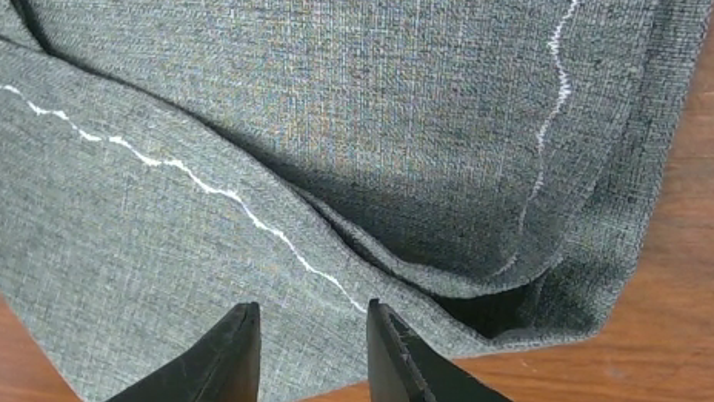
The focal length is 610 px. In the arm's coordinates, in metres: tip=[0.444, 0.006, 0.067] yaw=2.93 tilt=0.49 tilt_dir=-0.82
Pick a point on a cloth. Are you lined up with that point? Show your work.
Cloth: pixel (310, 90)
Going straight down, the gripper lands at: (379, 210)
Offset right in the picture ≈ -0.022 m
Offset up in the picture ≈ 0.036 m
Picture right, in the arm's axes = (cos(yaw), sin(yaw)) = (cos(2.93), sin(2.93)) = (-0.978, 0.210)
Picture up, in the arm's axes = (-sin(yaw), cos(yaw)) = (-0.210, -0.978)
Move = offset right · picture right + offset up · picture up = -0.022 · (-0.978, 0.210) + 0.036 · (-0.210, -0.978) = (0.014, -0.040) m
New position = tip + move = (0.444, 0.006) + (0.014, -0.040) = (0.458, -0.034) m
Distance to move = √(0.014² + (-0.040)²) = 0.042 m
Lined up (within 0.02 m)? 0.042 ≥ 0.02, so no
